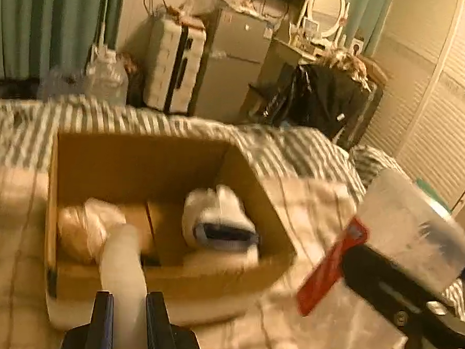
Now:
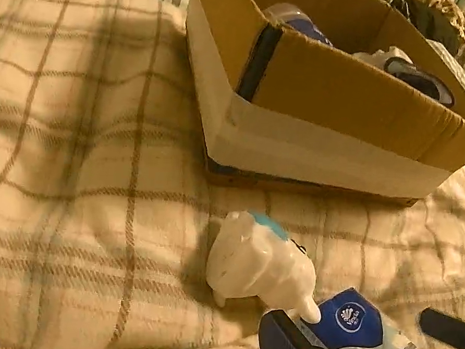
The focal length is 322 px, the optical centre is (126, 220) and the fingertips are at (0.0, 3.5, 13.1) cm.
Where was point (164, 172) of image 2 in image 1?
[27, 331]
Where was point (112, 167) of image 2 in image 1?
out of view
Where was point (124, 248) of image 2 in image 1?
out of view
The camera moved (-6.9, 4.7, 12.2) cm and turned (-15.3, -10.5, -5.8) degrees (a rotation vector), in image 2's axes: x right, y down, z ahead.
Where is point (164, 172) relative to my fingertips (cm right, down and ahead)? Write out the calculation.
In image 1: (27, 331)
Lens distortion: too large to triangulate
Depth by eye ~ 19.2 cm
Right of the camera = (x - centre x) * depth / focal length = (164 - 126) * 19.2 / 322 = 2.3 cm
Down from the camera = (y - centre y) * depth / focal length = (172 - 220) * 19.2 / 322 = -2.9 cm
From the fingertips = (right, down, depth) - fingertips = (2.3, -2.9, 19.2) - (0.0, 3.5, 13.1) = (2.3, -6.4, 6.1) cm
Between the fingers? no
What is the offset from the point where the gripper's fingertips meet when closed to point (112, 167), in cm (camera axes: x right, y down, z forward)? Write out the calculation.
In image 1: out of view, so can't triangulate
Depth by eye ~ 19.9 cm
Right of the camera = (x - centre x) * depth / focal length = (112 - 126) * 19.9 / 322 = -0.9 cm
Down from the camera = (y - centre y) * depth / focal length = (167 - 220) * 19.9 / 322 = -3.3 cm
From the fingertips = (right, down, depth) - fingertips = (-0.9, -3.3, 19.9) - (0.0, 3.5, 13.1) = (-0.9, -6.8, 6.8) cm
Between the fingers? no
